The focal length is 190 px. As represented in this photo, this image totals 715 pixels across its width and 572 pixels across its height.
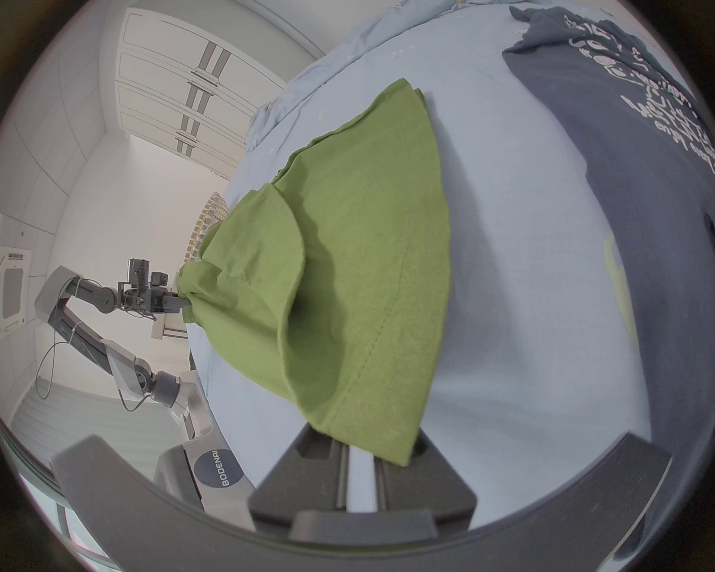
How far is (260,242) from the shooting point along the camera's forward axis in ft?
0.609

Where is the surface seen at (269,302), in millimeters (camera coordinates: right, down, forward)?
(-76, 14, 157)

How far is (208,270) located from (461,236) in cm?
29.3

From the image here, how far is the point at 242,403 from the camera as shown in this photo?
187 millimetres

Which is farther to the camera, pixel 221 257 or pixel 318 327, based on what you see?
pixel 221 257

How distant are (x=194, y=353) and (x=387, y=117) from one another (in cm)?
62.5

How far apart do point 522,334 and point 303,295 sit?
0.128 metres

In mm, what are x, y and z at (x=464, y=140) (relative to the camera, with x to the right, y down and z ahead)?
(70, -95, 98)

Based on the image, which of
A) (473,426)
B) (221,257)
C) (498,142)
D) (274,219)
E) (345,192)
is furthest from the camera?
(221,257)

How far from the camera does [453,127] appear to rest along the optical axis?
0.105 m

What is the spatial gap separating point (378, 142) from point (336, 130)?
75 mm

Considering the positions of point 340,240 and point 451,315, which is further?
point 340,240

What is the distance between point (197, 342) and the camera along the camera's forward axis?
0.396 metres

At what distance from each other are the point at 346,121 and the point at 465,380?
29.7 cm

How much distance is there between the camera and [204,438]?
0.702 feet

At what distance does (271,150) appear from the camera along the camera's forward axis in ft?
1.467

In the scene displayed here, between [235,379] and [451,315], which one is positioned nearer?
[451,315]

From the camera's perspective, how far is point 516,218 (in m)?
0.072

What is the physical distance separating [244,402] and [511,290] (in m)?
0.263

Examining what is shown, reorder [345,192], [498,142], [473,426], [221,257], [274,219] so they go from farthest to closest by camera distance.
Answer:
[221,257], [274,219], [345,192], [498,142], [473,426]

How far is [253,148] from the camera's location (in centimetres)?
75.9

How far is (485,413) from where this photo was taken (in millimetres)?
62

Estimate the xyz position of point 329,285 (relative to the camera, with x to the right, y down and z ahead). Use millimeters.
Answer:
(-18, 0, 123)
